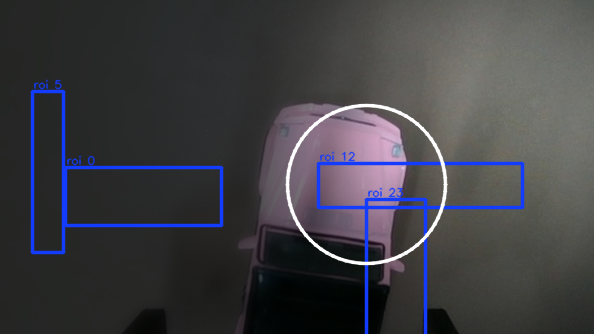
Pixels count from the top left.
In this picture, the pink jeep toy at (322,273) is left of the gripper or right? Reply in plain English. It's right for the pink jeep toy at (322,273).
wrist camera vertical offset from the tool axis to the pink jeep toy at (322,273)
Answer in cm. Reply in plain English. The pink jeep toy at (322,273) is 2.8cm up.
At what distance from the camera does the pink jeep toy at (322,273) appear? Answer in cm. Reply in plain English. 13.3cm.
